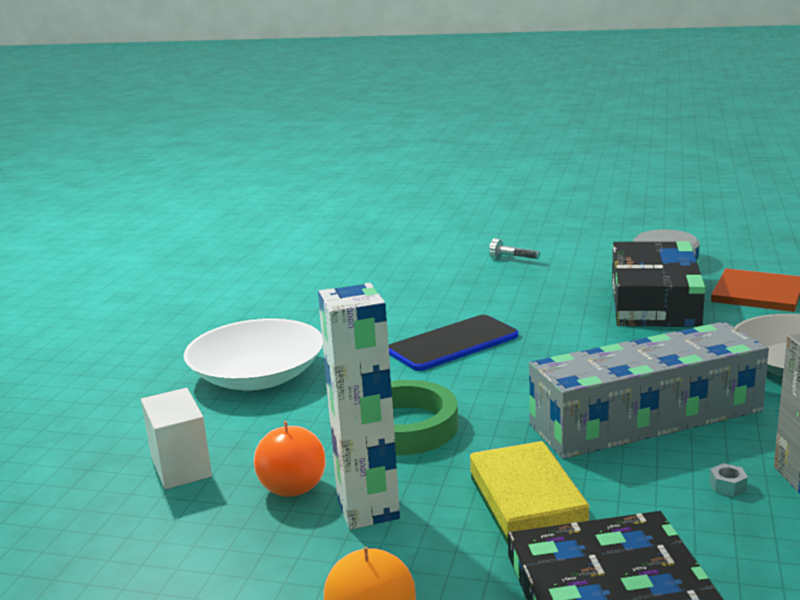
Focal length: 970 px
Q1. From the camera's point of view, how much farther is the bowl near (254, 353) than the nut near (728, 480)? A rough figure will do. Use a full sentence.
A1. Compared with the nut near (728, 480), the bowl near (254, 353) is farther from the lens by 297 millimetres.

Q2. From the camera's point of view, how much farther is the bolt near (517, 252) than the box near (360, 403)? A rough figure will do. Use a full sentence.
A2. Compared with the box near (360, 403), the bolt near (517, 252) is farther from the lens by 576 millimetres.

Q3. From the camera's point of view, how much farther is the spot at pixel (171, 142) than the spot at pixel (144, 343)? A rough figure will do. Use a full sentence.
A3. Compared with the spot at pixel (144, 343), the spot at pixel (171, 142) is farther from the lens by 1018 millimetres.

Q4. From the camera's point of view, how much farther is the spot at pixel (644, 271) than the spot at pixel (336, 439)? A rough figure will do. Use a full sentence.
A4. Compared with the spot at pixel (336, 439), the spot at pixel (644, 271) is farther from the lens by 360 millimetres.

